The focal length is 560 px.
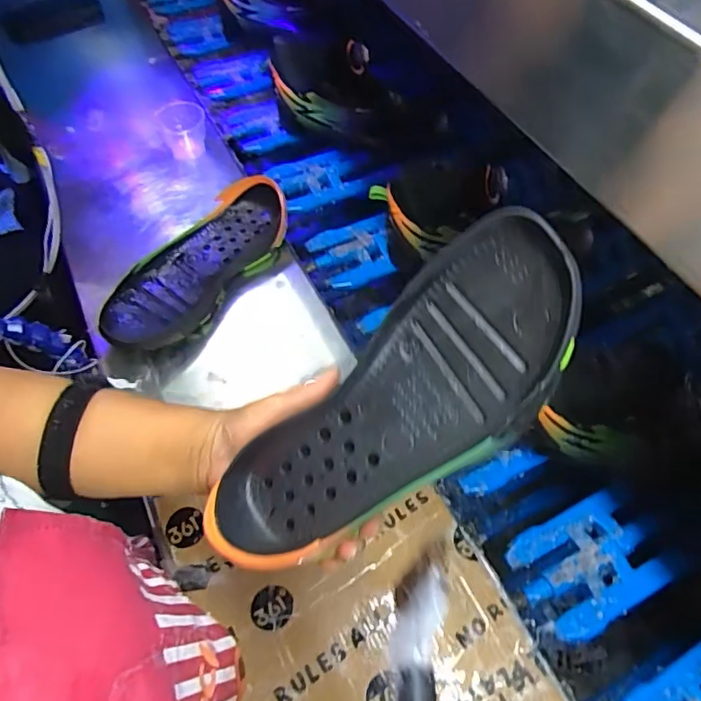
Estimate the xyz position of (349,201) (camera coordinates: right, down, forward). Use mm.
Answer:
(-1, -201, 755)

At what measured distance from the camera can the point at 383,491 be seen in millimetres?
313

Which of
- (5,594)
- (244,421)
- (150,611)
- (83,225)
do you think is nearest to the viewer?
(5,594)

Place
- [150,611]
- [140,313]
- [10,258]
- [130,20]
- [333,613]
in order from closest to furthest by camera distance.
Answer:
[150,611] → [333,613] → [140,313] → [10,258] → [130,20]

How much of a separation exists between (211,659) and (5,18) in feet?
3.377

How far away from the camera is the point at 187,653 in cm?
29.4

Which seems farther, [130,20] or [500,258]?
[130,20]

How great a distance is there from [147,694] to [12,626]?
2.72 inches

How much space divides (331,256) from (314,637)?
16.66 inches

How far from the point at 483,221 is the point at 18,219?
805 mm

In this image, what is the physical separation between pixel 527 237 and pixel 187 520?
36.4 centimetres

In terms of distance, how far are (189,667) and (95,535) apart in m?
0.087

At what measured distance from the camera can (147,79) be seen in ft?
3.957

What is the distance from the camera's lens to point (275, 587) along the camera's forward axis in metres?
0.455

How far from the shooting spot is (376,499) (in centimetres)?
31.4

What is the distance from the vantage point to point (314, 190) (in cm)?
75.9

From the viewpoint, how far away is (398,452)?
32.1cm

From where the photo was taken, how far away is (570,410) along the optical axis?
489 mm

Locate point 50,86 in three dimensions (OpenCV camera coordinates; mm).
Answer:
(-575, -507, 1078)

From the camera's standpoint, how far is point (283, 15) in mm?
889

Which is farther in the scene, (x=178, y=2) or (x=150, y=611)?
(x=178, y=2)

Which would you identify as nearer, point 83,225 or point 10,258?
point 83,225

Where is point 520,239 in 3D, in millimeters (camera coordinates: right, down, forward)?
(89, -58, 291)
